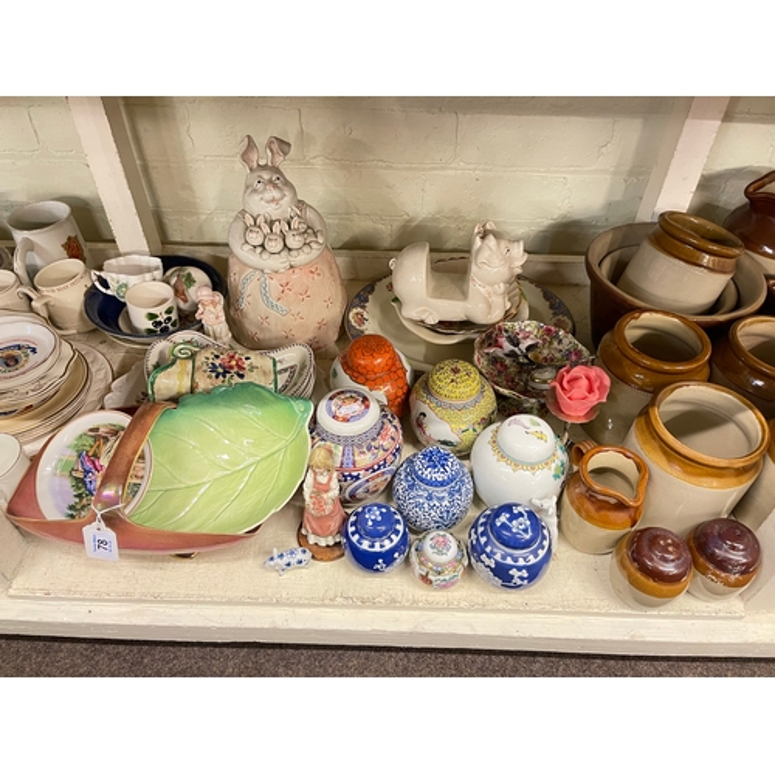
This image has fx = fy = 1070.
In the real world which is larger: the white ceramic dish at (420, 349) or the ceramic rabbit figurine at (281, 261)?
The white ceramic dish
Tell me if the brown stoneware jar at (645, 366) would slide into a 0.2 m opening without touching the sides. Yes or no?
Yes
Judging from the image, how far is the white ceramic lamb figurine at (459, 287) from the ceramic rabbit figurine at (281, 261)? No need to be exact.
0.2 m
